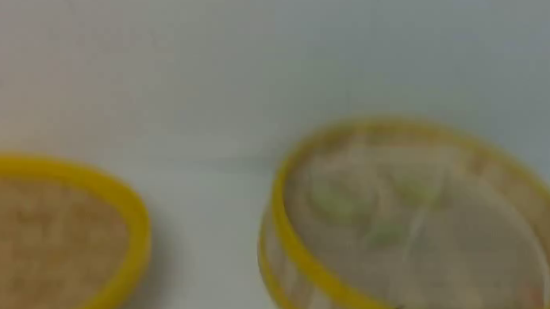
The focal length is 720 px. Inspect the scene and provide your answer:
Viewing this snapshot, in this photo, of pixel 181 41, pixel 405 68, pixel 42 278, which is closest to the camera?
pixel 42 278

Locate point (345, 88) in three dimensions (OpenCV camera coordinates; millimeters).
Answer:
(62, -59, 632)

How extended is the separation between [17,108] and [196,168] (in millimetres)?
142

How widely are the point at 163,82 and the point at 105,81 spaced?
0.044 m

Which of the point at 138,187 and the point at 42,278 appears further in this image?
the point at 138,187

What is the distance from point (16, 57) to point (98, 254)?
0.168 metres

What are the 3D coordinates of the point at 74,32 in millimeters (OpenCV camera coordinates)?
(-140, -86, 537)

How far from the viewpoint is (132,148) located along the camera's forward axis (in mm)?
625

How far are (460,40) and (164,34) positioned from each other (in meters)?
0.250

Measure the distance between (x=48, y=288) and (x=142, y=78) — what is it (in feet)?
0.634

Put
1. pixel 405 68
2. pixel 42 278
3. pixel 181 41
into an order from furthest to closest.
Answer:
1. pixel 405 68
2. pixel 181 41
3. pixel 42 278

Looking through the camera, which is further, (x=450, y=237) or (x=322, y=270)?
(x=450, y=237)

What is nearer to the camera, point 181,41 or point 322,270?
point 322,270

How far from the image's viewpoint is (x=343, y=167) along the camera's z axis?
606mm

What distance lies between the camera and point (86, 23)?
1.750 feet

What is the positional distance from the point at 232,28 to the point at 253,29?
0.017m

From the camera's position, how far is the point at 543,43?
634 mm

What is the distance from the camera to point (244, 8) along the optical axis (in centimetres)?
54.9

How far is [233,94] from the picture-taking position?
2.011 ft

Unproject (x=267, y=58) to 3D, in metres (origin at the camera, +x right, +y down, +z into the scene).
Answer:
(-0.005, -0.078, 0.592)

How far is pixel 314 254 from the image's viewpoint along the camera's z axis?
528 mm

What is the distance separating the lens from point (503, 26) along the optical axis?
61.1cm

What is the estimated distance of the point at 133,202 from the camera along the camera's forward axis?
1.662ft
